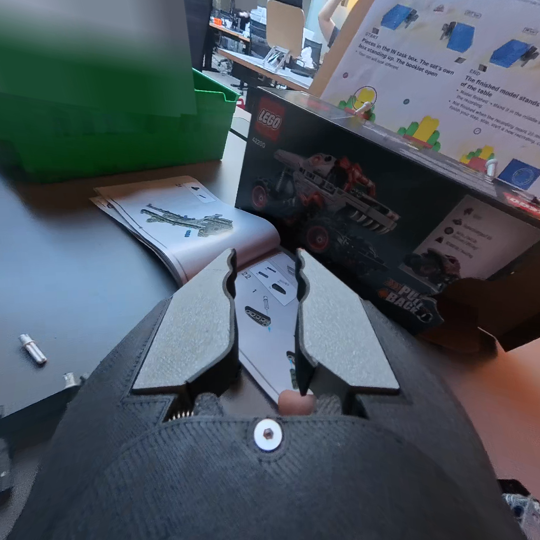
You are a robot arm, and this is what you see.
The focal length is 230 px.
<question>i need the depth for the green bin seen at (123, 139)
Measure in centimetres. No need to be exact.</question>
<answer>About 29 cm from the camera.</answer>
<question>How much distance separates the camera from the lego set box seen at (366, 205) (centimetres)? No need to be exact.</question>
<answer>Roughly 22 cm.</answer>
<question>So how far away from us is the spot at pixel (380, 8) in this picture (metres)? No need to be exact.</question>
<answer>Approximately 0.30 m.</answer>
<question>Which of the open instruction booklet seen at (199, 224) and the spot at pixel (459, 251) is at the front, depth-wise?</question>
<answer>That would be the spot at pixel (459, 251).</answer>
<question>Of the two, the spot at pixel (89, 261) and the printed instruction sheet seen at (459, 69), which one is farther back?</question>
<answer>That's the printed instruction sheet seen at (459, 69).</answer>
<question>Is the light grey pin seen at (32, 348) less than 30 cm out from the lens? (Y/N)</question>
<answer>Y</answer>
